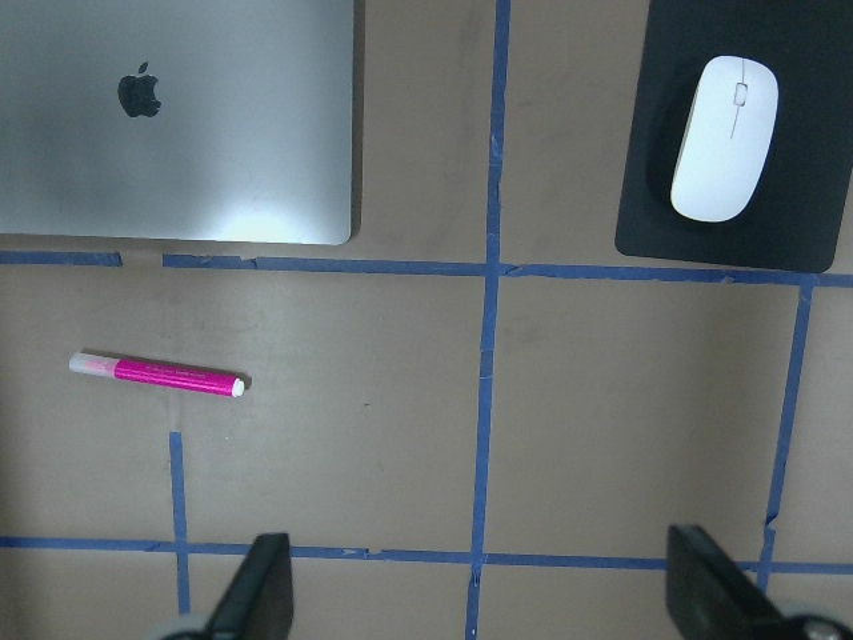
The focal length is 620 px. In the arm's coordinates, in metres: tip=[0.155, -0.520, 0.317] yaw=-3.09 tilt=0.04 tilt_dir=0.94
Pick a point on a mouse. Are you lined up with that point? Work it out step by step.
Mouse: pixel (727, 139)
Spot straight below the gripper: (457, 342)
Gap right in the image ≈ 0.187 m
Gap up in the image ≈ 0.144 m
Image right, in the arm's axes = (cos(yaw), sin(yaw)) = (cos(-3.09), sin(-3.09)) = (-0.999, -0.052)
Image up, in the arm's axes = (-sin(yaw), cos(yaw)) = (0.052, -0.999)
Move = gap right * image right + gap up * image up = 0.187 * (-0.999, -0.052) + 0.144 * (0.052, -0.999) = (-0.179, -0.154) m
Target = tip + move = (0.155, -0.520) + (-0.179, -0.154) = (-0.024, -0.674) m
Distance to move = sqrt((-0.179)^2 + (-0.154)^2) = 0.236 m
Lined up (within 0.02 m)? 0.236 >= 0.02, so no
